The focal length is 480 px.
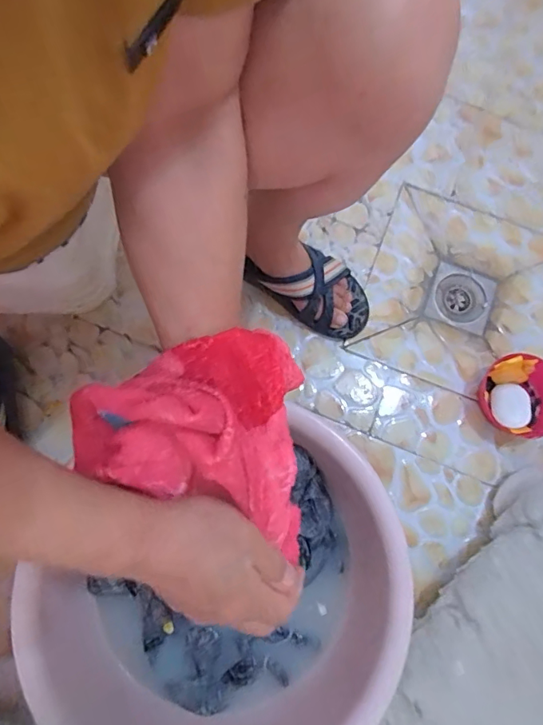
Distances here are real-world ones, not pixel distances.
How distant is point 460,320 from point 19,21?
69.9cm

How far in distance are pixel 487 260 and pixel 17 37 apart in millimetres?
729

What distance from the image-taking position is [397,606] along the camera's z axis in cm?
49.4

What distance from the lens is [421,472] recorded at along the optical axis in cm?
68.1

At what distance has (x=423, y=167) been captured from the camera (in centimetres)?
76.2

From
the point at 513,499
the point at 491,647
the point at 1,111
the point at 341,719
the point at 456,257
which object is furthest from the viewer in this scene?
the point at 456,257

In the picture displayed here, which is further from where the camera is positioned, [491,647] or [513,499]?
[513,499]

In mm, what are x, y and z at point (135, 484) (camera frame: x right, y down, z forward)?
(-92, 82, 330)

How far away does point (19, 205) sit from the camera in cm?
22.6

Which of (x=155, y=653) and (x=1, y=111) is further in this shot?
(x=155, y=653)

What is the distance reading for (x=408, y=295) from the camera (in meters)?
0.735

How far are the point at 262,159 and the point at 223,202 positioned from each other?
37 mm

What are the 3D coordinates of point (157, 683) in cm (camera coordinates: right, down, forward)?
(-13.1, 36.9, 57.1)

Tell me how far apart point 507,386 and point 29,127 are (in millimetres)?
664

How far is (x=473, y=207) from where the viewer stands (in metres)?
0.758

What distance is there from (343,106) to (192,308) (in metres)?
0.162

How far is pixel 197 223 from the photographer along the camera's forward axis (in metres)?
0.315

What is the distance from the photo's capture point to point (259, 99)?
0.281 meters

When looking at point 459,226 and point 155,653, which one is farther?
point 459,226

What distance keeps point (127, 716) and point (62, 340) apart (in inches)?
18.45

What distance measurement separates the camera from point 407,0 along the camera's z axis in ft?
0.758

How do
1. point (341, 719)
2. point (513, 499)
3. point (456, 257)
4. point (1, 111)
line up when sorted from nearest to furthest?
point (1, 111) → point (341, 719) → point (513, 499) → point (456, 257)

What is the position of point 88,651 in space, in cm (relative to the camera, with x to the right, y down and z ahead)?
(-20.3, 31.8, 54.7)
